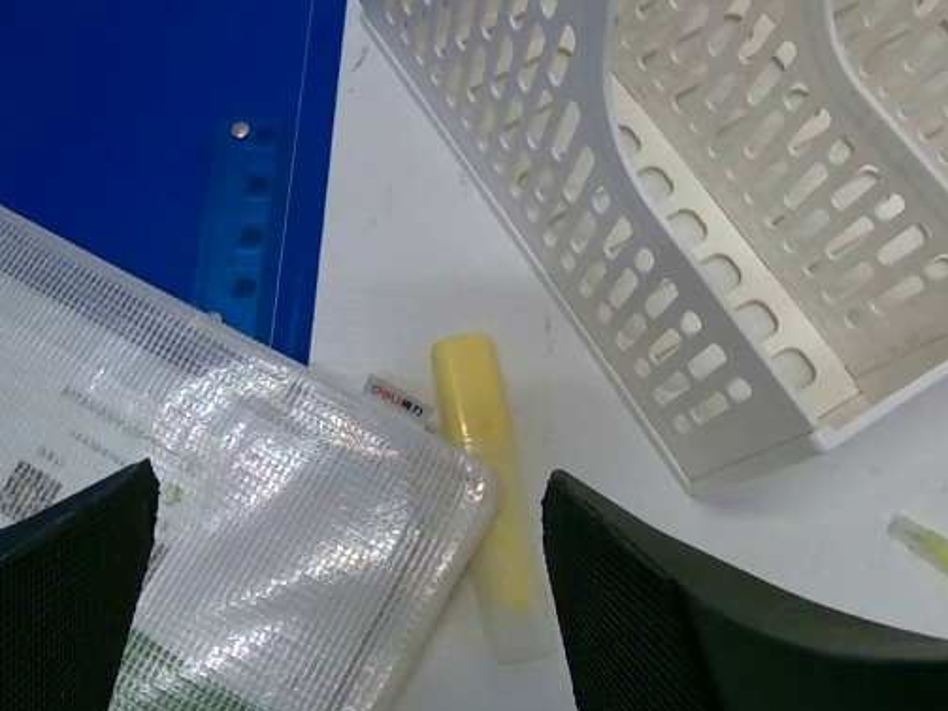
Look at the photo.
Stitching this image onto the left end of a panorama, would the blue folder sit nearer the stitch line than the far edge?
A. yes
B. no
B. no
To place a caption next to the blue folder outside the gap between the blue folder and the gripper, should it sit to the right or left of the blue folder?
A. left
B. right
A. left
